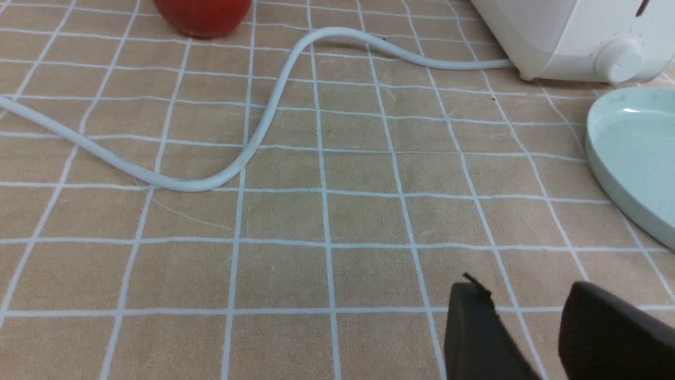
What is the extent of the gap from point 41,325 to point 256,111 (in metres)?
0.179

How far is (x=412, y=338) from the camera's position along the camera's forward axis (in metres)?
0.226

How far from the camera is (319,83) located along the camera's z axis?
35.9 cm

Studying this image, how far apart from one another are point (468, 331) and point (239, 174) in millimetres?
212

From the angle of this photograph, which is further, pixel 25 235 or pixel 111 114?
pixel 111 114

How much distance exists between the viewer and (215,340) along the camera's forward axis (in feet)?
0.687

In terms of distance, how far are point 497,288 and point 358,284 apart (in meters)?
0.075

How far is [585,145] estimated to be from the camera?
360mm

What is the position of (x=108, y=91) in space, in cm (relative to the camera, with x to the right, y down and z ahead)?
(-15.1, -6.8, 31.2)

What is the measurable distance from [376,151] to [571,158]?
146 millimetres

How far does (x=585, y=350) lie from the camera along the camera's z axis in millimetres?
108

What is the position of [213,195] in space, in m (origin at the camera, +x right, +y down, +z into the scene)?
(-0.071, 0.000, 0.266)

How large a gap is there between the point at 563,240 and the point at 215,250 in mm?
203

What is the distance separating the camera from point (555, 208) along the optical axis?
12.07 inches

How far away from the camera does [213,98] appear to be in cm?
32.5

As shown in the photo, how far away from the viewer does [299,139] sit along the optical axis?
0.312m

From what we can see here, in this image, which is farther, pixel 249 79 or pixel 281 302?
pixel 249 79

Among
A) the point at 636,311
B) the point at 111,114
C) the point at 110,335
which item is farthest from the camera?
the point at 111,114

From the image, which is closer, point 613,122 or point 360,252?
point 360,252

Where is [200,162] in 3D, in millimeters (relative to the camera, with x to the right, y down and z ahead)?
(-83, -20, 282)

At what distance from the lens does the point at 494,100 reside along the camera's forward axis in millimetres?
385

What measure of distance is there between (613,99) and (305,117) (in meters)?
0.251

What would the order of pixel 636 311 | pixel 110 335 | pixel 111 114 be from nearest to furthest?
pixel 636 311
pixel 110 335
pixel 111 114
